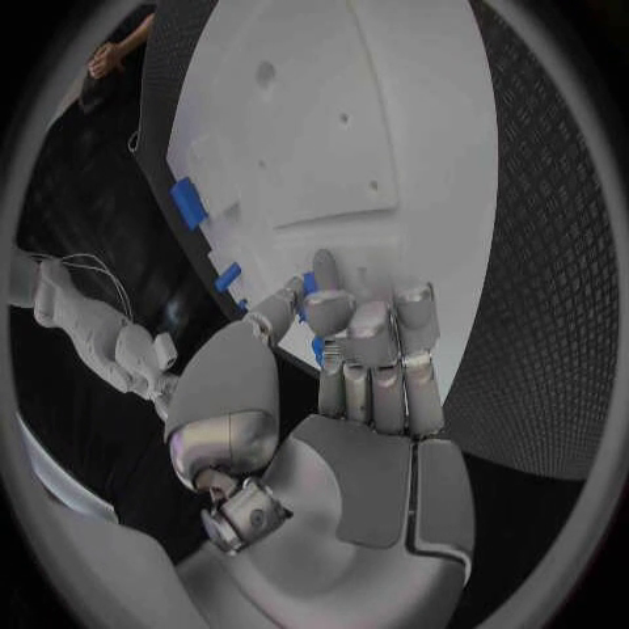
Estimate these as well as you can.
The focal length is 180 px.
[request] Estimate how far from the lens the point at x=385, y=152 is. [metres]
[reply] Roughly 0.07 metres.
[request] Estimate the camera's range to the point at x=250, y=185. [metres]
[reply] 0.14 metres or so.
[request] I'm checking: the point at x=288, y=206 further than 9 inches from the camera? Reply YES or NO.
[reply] NO.
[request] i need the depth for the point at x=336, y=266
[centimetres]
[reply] Approximately 12 centimetres.
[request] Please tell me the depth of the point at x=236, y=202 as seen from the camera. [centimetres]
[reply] The camera is 16 centimetres from the point at x=236, y=202.
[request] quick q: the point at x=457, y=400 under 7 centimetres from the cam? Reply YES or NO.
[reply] NO.
